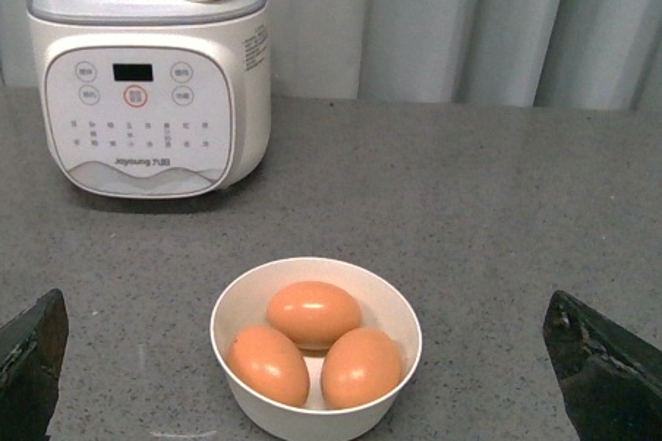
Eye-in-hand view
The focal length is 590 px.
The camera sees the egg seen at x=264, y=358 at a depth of 31.4 centimeters.
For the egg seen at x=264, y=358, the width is 3.3 centimeters.
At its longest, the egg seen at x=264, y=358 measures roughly 4.8 centimeters.
